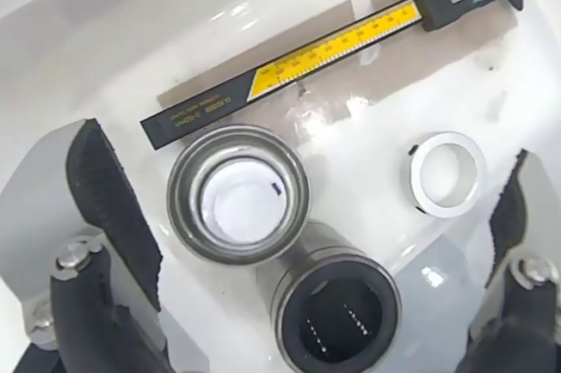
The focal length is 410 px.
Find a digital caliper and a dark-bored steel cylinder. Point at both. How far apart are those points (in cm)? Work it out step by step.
Digital caliper: pixel (355, 38), depth ≈ 22.4 cm
Dark-bored steel cylinder: pixel (333, 314), depth ≈ 15.7 cm
Gap in the image plane ≈ 12.3 cm
Depth gap = 22.4 − 15.7 = 6.7 cm
Straight-line distance = √(gap in the image plane² + depth gap²) = √(12.3² + 6.7²) = 14.0 cm
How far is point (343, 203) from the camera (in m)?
0.231
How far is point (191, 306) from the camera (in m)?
0.209
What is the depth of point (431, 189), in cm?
24.6
